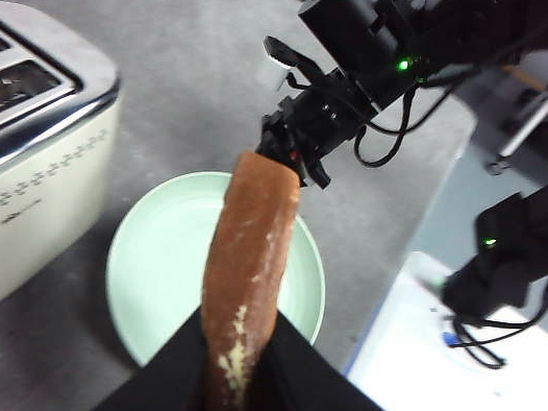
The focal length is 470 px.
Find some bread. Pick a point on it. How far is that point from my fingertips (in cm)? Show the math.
Where the fingertips would meet: at (240, 309), depth ≈ 12.3 cm
Bread: at (245, 259), depth ≈ 9.4 cm
Ahead = object depth − fingertip depth = 9.4 − 12.3 = -2.9 cm
Right of the fingertips ≈ 0.1 cm
Down from the fingertips ≈ -1.7 cm
Straight-line distance = √(ahead² + right² + down²) = √((-2.9)² + 0.1² + (-1.7)²) = 3.4 cm
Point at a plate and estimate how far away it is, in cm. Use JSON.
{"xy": [157, 269], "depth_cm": 47.1}
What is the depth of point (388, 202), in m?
0.67
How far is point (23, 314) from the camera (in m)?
0.42
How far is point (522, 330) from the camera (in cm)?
54.1
